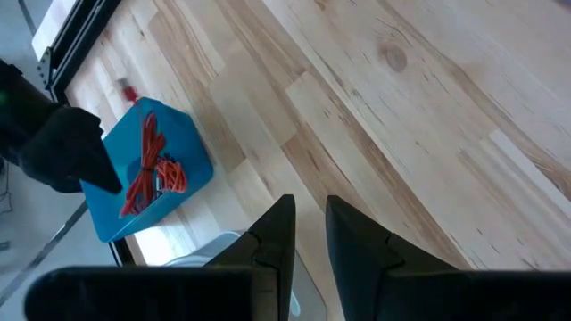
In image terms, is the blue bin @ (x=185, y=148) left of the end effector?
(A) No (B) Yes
(B) Yes
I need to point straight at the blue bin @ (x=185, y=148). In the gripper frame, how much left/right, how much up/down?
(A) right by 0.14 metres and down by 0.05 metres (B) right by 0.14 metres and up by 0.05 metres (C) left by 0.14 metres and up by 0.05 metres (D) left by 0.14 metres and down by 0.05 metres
(D) left by 0.14 metres and down by 0.05 metres
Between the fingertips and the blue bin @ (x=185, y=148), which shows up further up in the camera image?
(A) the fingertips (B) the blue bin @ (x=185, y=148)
(B) the blue bin @ (x=185, y=148)
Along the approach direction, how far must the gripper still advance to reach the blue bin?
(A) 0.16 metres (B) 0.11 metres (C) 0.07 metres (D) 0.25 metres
(D) 0.25 metres
